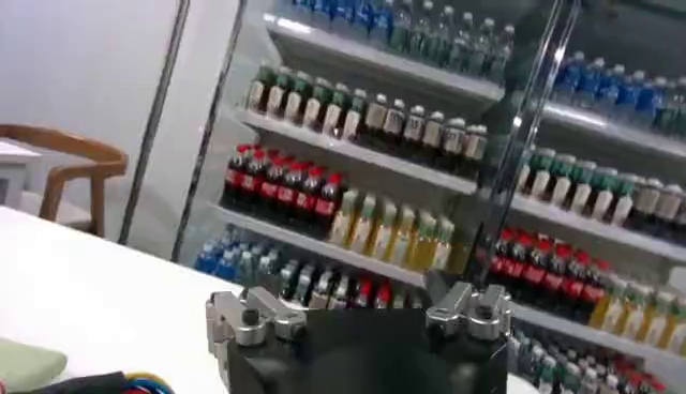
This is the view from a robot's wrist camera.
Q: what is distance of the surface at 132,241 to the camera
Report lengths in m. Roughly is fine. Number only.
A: 1.95
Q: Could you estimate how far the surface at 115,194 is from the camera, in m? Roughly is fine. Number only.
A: 1.93
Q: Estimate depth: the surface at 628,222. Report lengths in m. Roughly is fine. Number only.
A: 1.25
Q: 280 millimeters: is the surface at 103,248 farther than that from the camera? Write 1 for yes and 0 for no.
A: 1
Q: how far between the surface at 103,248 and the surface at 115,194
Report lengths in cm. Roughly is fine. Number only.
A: 169
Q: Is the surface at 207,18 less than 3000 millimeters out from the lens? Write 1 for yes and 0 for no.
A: 1
